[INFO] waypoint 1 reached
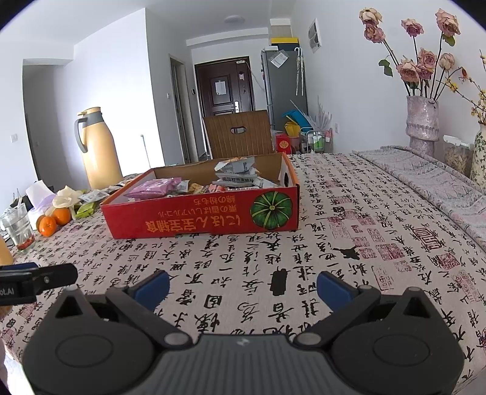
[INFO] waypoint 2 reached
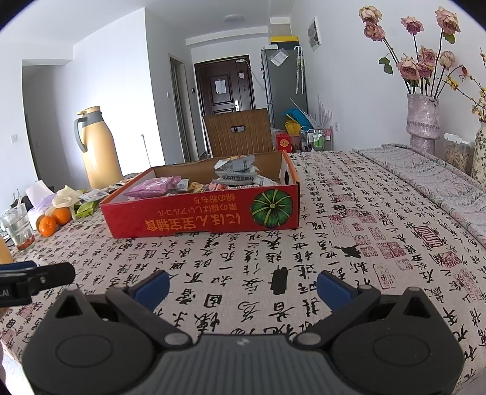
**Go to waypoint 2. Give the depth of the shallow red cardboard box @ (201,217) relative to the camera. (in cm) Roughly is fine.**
About 33 cm

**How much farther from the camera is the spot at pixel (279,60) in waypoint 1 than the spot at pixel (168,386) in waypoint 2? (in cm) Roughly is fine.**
249 cm

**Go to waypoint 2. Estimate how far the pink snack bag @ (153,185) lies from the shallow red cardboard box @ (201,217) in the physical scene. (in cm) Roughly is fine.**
About 11 cm

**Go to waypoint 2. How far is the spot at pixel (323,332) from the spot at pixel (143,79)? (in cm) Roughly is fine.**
About 319 cm

